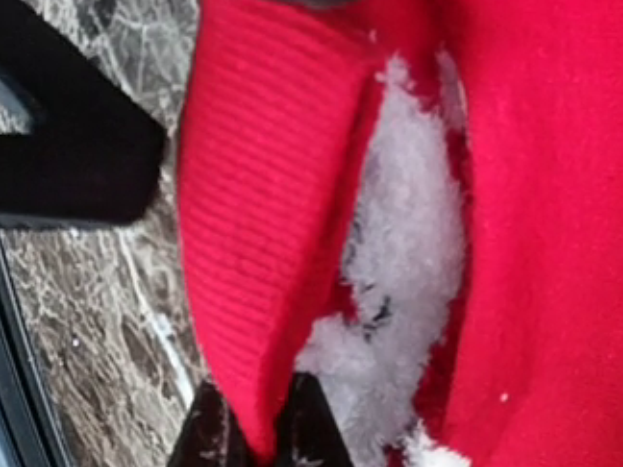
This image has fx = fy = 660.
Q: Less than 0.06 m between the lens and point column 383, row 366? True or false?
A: False
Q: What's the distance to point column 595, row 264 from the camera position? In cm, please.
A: 6.8 cm
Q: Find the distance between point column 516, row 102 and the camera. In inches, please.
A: 2.7 in
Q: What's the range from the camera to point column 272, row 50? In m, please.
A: 0.061 m
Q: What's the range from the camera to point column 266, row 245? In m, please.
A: 0.068 m
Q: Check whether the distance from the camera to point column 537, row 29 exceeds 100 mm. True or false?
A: False
